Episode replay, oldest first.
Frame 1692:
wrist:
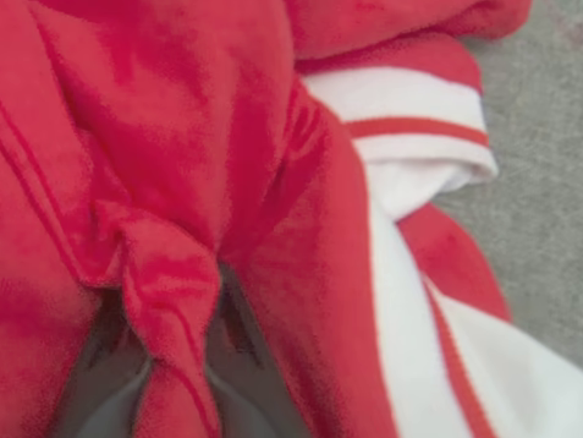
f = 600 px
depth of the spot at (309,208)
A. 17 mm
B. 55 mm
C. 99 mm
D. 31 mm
C
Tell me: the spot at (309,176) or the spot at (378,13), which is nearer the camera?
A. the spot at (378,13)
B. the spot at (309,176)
B
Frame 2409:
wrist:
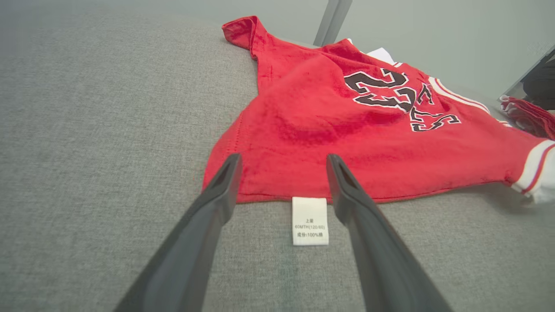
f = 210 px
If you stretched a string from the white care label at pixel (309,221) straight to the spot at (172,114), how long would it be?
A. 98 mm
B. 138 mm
B
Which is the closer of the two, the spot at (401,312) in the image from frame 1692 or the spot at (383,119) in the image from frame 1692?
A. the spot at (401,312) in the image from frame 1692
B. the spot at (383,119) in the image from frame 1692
A
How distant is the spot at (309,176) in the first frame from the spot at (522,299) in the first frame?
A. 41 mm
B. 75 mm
A
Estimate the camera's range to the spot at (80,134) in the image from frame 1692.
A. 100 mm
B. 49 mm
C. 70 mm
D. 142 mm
A
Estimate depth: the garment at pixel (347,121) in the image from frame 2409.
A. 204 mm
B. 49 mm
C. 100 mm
A
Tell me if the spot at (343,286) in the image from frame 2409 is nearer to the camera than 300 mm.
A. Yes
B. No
A
